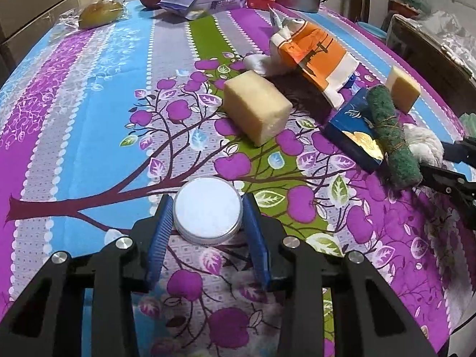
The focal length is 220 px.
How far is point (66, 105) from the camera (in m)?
0.191
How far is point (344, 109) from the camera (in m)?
0.165
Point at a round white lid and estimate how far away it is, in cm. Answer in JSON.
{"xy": [207, 215], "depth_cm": 11.1}
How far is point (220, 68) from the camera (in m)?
0.221
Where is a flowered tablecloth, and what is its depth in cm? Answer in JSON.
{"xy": [91, 134], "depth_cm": 16.5}
